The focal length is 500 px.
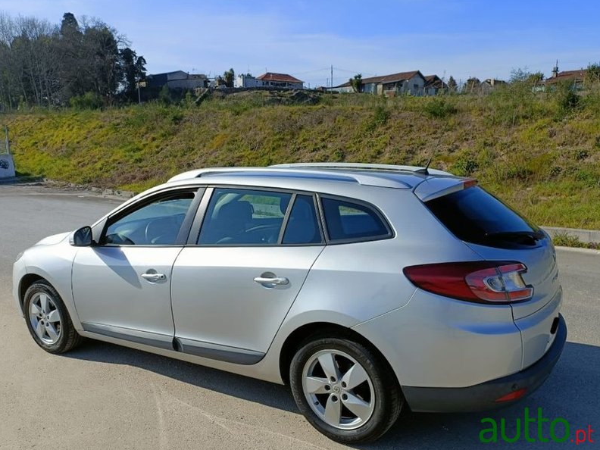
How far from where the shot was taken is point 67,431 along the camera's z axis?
10.5 ft

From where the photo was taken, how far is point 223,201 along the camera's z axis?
3570 millimetres

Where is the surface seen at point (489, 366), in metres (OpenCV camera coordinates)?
(0.99, 0.74, 2.59)

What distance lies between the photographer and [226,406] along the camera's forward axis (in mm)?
3457

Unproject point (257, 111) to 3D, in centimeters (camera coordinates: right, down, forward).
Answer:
(-198, -533, 2337)

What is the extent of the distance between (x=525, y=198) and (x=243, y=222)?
9.19 m

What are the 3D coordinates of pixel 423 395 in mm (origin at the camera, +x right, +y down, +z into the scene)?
(670, 919, 2684)

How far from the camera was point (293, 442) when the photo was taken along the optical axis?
3.01m

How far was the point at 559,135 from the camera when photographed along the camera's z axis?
13.8 meters

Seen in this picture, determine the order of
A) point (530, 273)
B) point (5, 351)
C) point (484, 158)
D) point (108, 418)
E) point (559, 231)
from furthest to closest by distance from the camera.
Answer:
point (484, 158) > point (559, 231) > point (5, 351) > point (108, 418) > point (530, 273)

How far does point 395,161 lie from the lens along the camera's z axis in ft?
51.7

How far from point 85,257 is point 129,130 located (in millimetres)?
24344

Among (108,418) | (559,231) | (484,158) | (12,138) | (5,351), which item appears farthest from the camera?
(12,138)

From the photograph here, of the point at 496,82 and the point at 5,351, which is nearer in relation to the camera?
the point at 5,351

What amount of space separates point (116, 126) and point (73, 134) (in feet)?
9.58

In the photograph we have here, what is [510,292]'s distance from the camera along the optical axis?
2.65 metres

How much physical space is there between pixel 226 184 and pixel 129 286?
1.07 m

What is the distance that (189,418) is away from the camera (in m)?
3.31

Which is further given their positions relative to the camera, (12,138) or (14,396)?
(12,138)

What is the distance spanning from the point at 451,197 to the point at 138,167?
67.2ft

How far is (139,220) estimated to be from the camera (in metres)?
4.01

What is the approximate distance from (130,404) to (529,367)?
2.62 metres

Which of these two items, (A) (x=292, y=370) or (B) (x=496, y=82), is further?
(B) (x=496, y=82)
